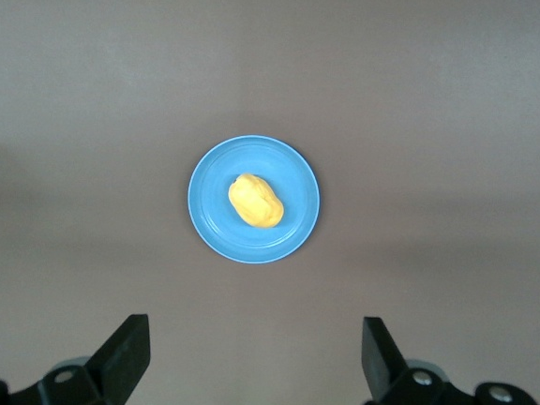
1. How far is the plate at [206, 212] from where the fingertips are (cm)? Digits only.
42.0
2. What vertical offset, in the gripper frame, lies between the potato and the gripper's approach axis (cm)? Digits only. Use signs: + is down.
-0.6
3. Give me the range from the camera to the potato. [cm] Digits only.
51.6
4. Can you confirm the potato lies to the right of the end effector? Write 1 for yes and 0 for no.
0
